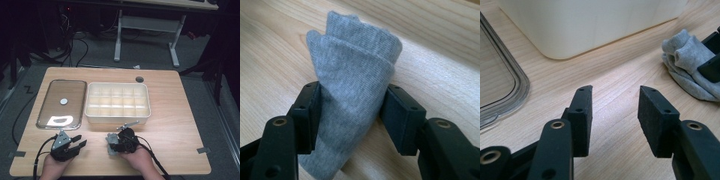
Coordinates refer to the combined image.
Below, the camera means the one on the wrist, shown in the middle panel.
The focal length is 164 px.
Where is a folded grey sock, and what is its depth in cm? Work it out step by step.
Pixel: (355, 85)
Opposite edges: (305, 169), (362, 23)
Span in pixels = sqrt((362 - 305)**2 + (169 - 23)**2) = 157 px
True span ~ 8.2 cm
Depth = focal length * true span / span in pixels = 164 * 8.2 / 157 = 8.6 cm
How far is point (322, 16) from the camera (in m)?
0.14
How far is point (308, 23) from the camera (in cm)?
14.8
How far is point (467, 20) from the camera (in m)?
0.11
